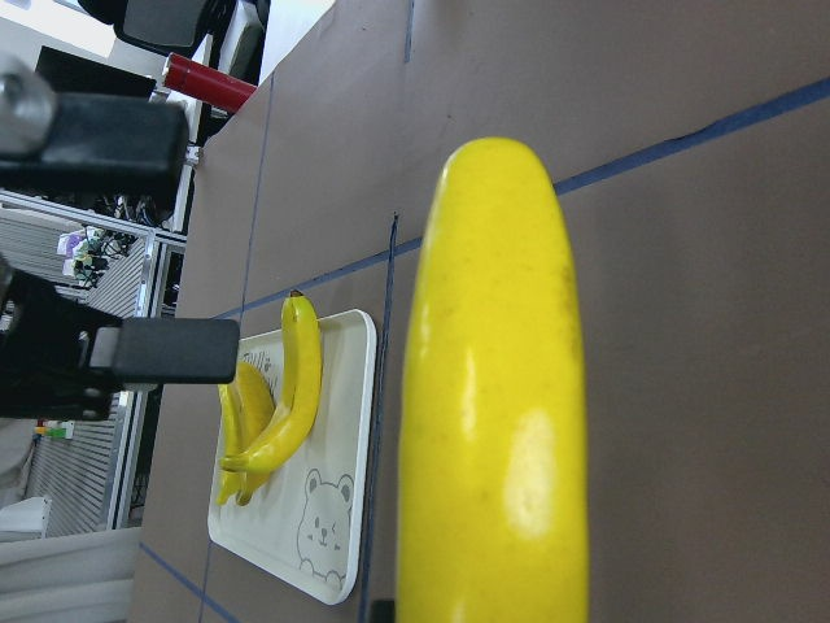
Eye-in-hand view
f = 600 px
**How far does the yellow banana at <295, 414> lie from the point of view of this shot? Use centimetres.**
61.6

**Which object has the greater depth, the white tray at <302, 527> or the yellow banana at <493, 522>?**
white tray

